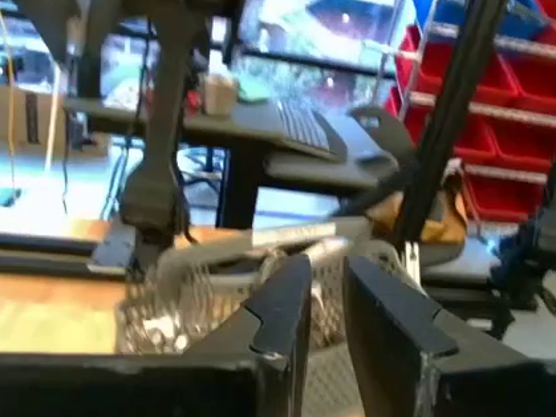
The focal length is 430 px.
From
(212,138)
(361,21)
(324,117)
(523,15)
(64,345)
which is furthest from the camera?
(361,21)

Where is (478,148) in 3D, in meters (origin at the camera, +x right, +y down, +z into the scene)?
(1.107, -0.335, 2.362)

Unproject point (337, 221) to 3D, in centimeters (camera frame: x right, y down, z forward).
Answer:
(6.3, 1.3, 45.7)

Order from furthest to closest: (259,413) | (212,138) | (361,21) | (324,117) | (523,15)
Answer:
(361,21)
(523,15)
(324,117)
(212,138)
(259,413)

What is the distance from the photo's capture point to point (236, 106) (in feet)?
3.396

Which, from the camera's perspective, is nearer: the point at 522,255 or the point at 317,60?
the point at 522,255

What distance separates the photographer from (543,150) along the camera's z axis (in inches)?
94.23

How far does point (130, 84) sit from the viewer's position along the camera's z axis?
3.369 ft

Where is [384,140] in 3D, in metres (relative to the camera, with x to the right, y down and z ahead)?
(0.400, -0.259, 1.617)

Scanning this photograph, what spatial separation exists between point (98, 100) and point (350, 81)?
275.8cm

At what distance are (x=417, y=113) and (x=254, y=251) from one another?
2003mm

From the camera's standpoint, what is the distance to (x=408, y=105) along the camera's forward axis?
2.166 m

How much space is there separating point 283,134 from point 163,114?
1.385ft

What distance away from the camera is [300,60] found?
131.04 inches

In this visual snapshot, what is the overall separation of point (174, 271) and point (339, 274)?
174 millimetres

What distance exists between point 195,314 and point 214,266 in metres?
0.046

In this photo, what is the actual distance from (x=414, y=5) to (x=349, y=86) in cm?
119.0

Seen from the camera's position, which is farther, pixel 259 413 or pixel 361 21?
pixel 361 21

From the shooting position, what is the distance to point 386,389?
74 millimetres

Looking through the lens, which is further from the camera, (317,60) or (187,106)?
(317,60)

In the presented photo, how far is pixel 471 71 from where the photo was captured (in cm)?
53.2

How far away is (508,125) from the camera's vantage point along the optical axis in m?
2.373

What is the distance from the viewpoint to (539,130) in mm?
2380
